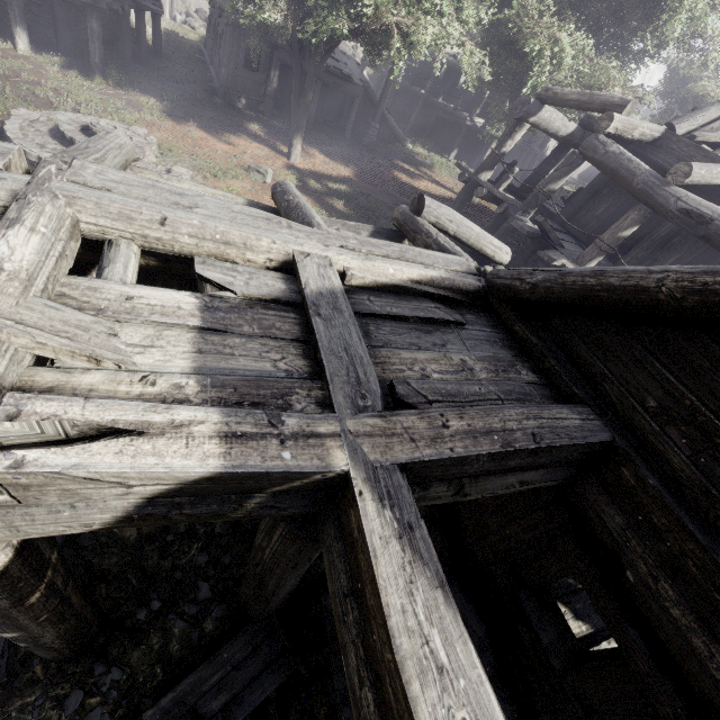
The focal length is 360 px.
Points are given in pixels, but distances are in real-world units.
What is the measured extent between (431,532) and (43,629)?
4.28 m

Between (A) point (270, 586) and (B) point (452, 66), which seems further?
(B) point (452, 66)

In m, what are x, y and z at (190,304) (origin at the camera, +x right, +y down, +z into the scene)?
(-1.24, -0.41, 2.64)

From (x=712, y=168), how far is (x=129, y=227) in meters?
10.6

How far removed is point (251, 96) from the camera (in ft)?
58.2

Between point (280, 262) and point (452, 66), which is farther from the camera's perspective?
point (452, 66)

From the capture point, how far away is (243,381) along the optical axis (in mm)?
2309

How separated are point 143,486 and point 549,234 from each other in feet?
32.6

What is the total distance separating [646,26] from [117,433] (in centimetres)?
2005

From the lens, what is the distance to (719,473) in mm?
2600

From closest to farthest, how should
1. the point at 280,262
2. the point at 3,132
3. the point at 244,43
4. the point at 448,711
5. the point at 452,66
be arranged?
the point at 448,711 → the point at 280,262 → the point at 3,132 → the point at 244,43 → the point at 452,66

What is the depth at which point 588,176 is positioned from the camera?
41.4 m

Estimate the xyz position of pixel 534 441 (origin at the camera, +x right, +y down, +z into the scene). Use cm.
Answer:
(132, 62, 272)

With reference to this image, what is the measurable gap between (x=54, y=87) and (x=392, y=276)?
643 inches

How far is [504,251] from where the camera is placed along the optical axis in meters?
7.21

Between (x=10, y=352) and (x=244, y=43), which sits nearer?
(x=10, y=352)

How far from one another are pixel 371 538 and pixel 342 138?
2287 cm

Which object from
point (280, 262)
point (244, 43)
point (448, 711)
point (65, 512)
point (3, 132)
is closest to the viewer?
point (448, 711)

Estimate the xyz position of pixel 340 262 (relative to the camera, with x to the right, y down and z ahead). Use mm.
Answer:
(-196, -968, 3582)

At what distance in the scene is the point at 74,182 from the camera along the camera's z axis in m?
2.85

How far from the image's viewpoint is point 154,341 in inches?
92.1

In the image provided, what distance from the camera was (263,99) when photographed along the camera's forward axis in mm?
18000

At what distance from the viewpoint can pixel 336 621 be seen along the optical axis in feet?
6.50
